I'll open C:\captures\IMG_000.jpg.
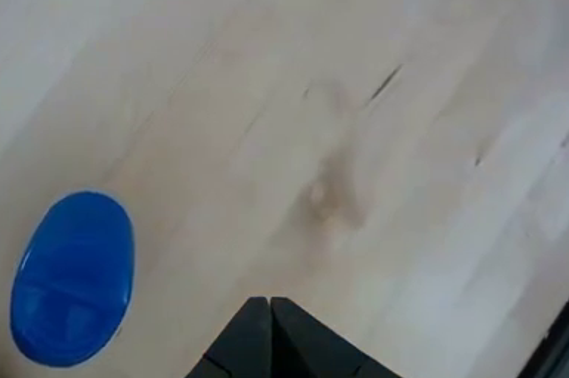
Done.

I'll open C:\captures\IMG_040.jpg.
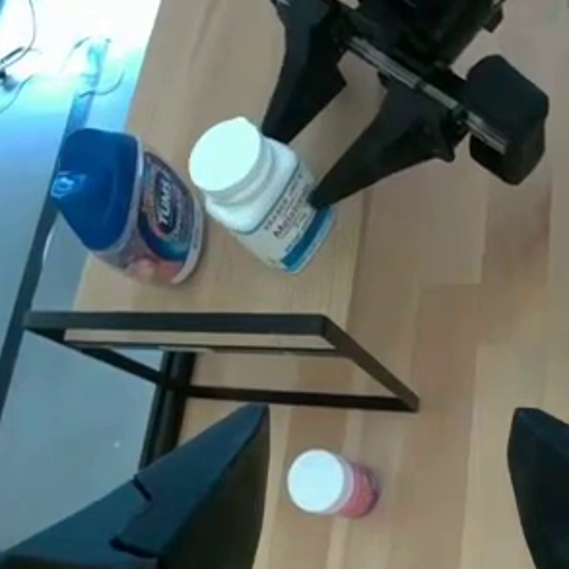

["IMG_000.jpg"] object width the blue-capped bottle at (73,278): 1.8 inches
